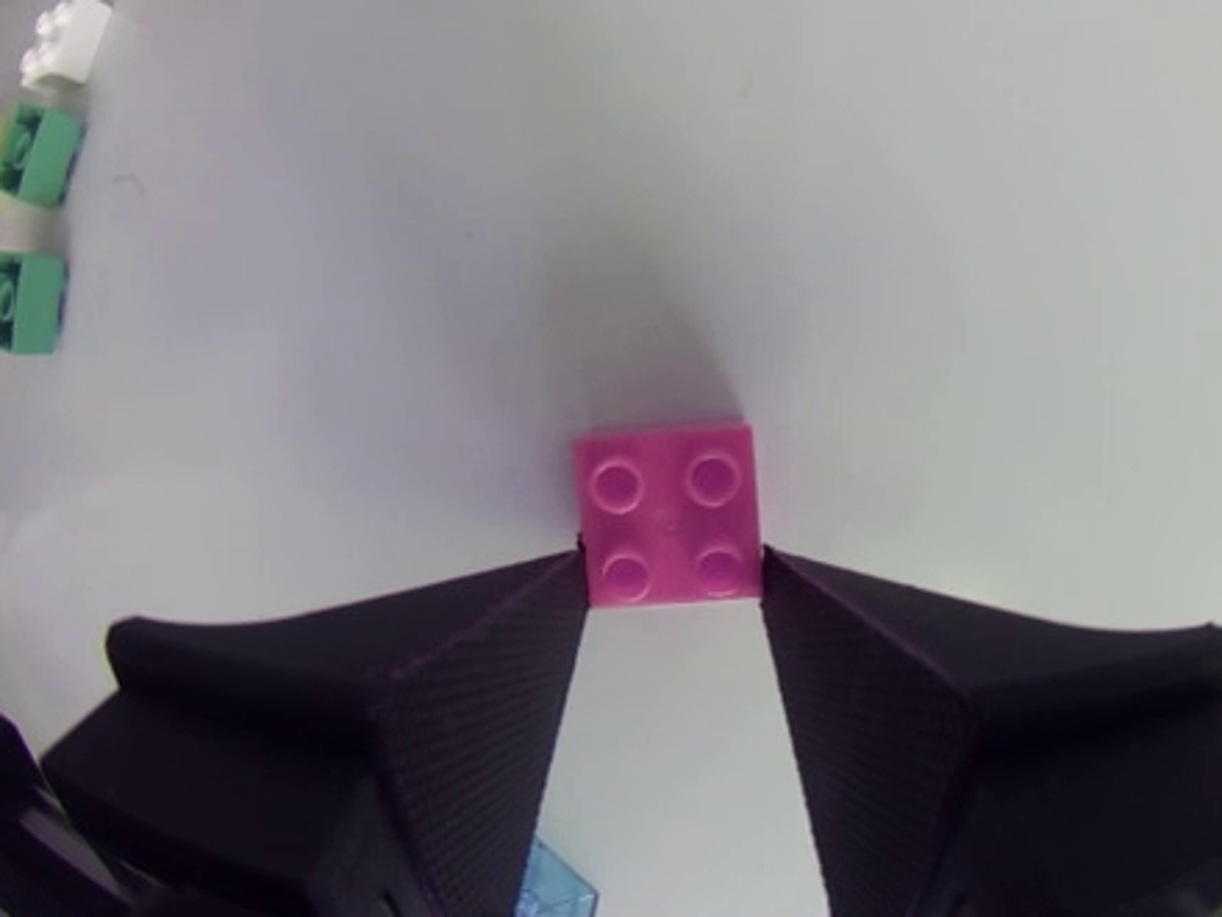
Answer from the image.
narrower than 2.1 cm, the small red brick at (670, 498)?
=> Nope.
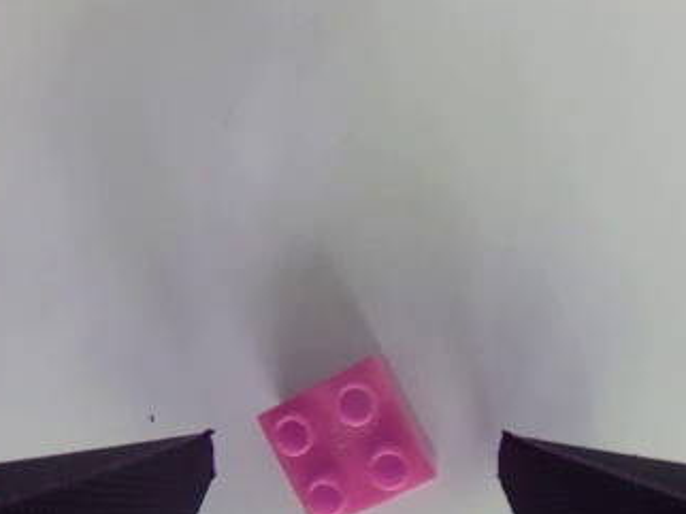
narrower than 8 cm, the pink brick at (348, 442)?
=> Yep.
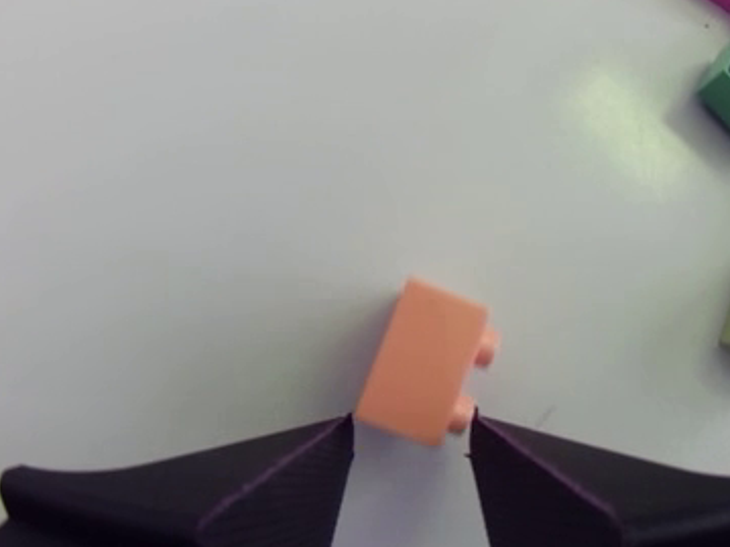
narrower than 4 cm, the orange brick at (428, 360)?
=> Yep.
